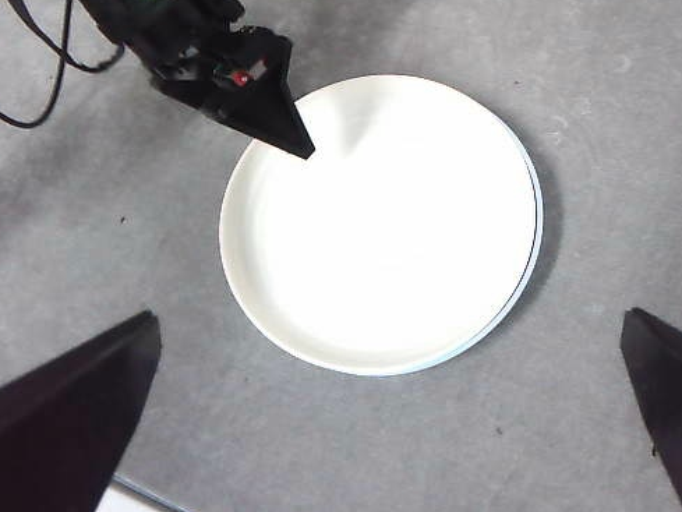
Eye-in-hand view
Lining my fingers up with the white plate seen at column 381, row 229 takes a sideways move of 0.7cm left.
Along the gripper's pointing direction, the white plate seen at column 381, row 229 lies ahead of the fingertips by 28.4cm.
